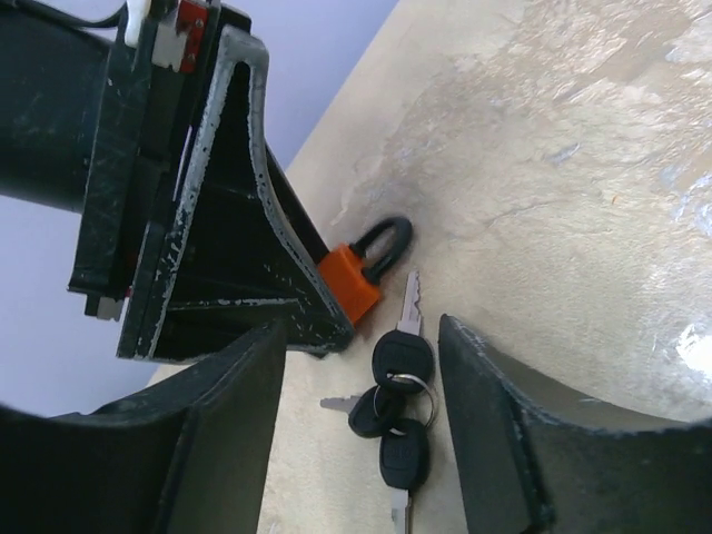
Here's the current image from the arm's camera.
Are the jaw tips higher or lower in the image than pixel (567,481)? higher
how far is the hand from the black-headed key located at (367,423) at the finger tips 40 millimeters
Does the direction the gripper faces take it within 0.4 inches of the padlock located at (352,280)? nope
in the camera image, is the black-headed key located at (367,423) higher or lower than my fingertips lower
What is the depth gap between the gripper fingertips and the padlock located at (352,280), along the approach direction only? 38 millimeters
